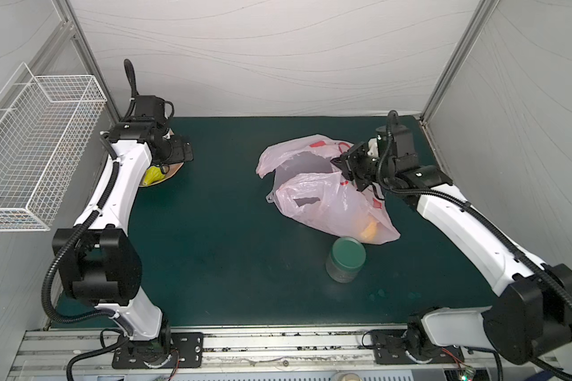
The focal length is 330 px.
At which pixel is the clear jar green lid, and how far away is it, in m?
(343, 266), 0.777 m
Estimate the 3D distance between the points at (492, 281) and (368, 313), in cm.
41.2
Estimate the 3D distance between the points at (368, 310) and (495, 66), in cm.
76.4
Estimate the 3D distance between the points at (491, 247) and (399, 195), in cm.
16.4
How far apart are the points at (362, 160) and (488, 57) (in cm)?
57.3
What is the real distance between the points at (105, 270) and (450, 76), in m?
1.165
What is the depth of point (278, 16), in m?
0.961
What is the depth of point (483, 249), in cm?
47.0
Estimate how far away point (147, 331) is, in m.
0.609
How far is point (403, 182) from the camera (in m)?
0.595
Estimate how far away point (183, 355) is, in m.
0.738
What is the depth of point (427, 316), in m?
0.655
